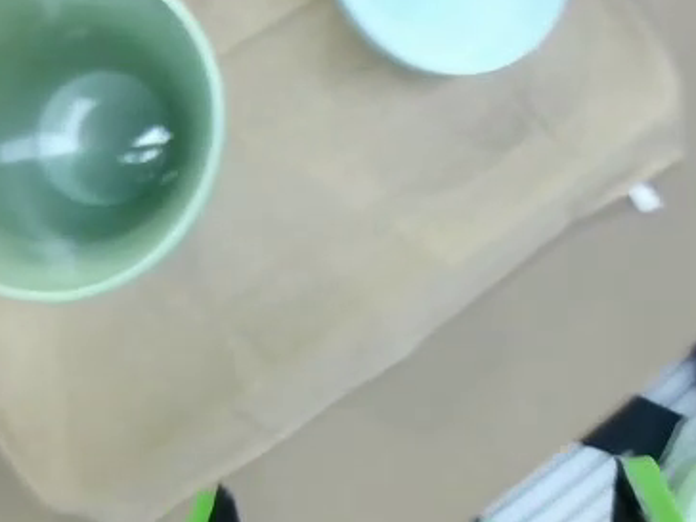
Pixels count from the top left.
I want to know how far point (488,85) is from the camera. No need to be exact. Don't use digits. thirty-five centimetres
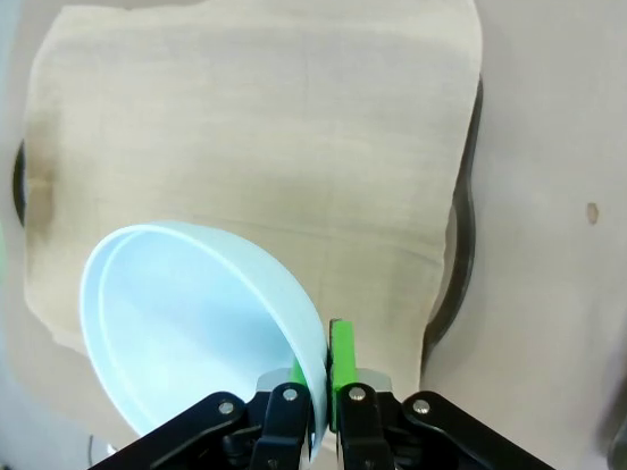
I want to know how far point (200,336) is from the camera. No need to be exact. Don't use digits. seventeen centimetres
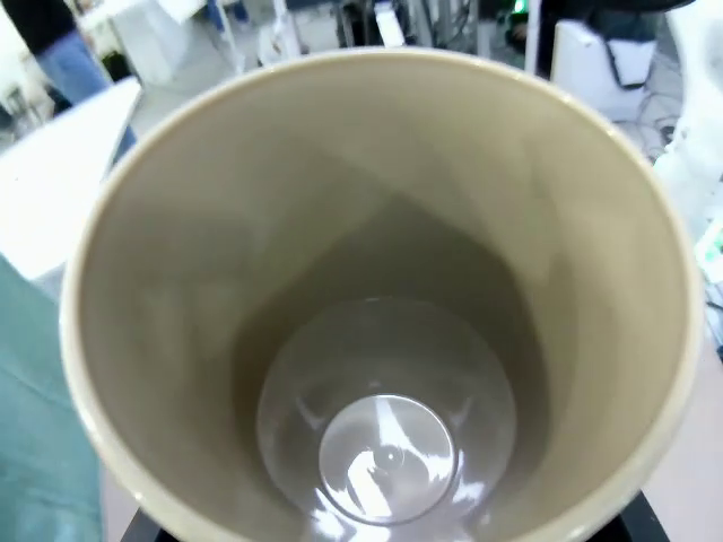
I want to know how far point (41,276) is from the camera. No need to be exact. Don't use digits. fifty-two centimetres
